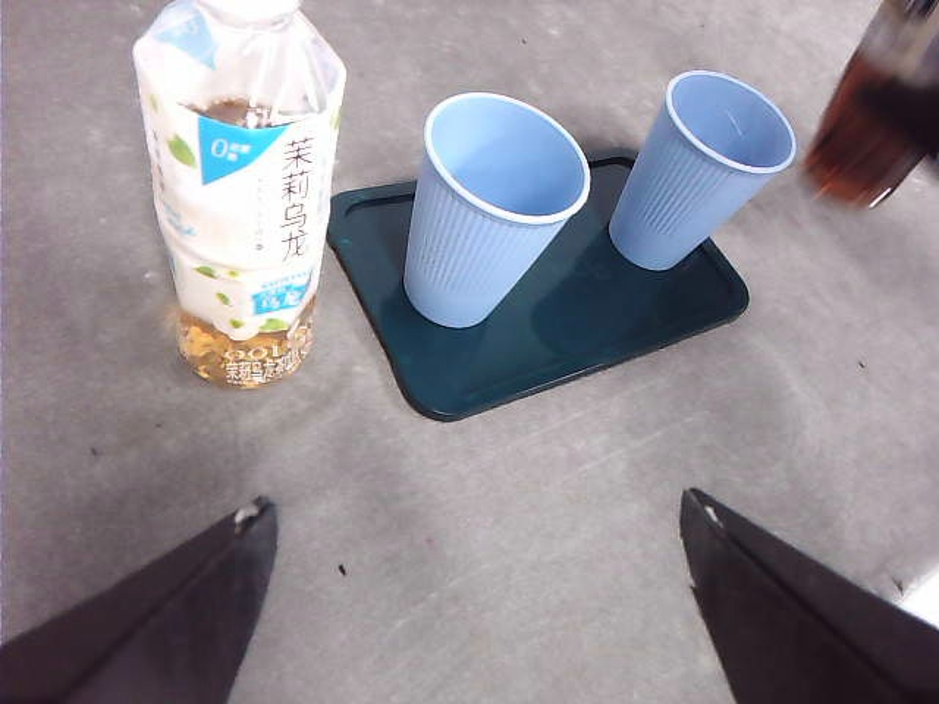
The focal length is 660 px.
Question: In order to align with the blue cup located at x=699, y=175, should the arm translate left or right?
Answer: I'm going with right.

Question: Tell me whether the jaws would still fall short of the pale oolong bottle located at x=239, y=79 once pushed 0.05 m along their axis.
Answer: Yes.

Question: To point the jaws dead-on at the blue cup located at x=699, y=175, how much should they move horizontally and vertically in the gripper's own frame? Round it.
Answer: To line the gripper up with the blue cup located at x=699, y=175 in its own frame, it should move 0.12 m right and 0.03 m up.

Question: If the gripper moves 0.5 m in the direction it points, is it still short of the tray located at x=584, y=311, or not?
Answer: No.

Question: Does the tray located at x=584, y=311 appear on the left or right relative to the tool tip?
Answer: Pretty sure it's right.

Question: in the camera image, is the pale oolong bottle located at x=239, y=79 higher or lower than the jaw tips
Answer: In the camera image, the pale oolong bottle located at x=239, y=79 appears higher than the jaw tips.

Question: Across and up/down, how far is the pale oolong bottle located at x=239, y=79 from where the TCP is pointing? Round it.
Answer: 0.07 m left and 0.08 m up, then it's aligned.

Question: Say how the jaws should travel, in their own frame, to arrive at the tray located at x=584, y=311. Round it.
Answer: The fingertips will meet the tray located at x=584, y=311 after a gripper-frame move of 0.06 m right, 0.05 m down and 0.30 m forward.

